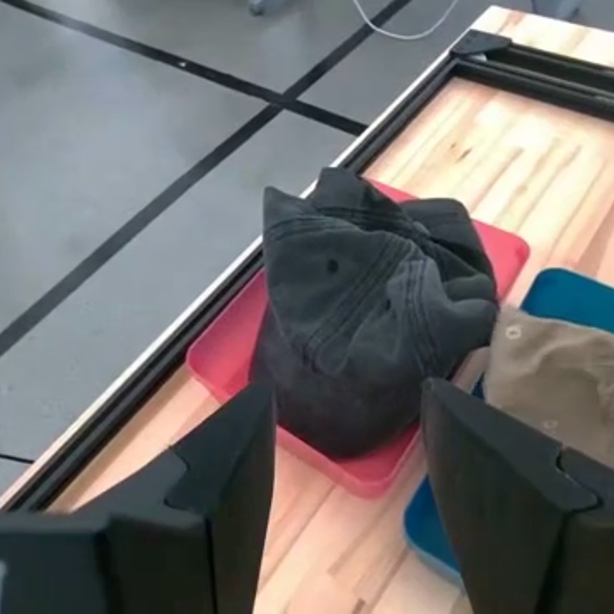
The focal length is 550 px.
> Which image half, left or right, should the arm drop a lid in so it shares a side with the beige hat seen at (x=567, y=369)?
Right
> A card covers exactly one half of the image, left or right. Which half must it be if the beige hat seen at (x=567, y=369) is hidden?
Right
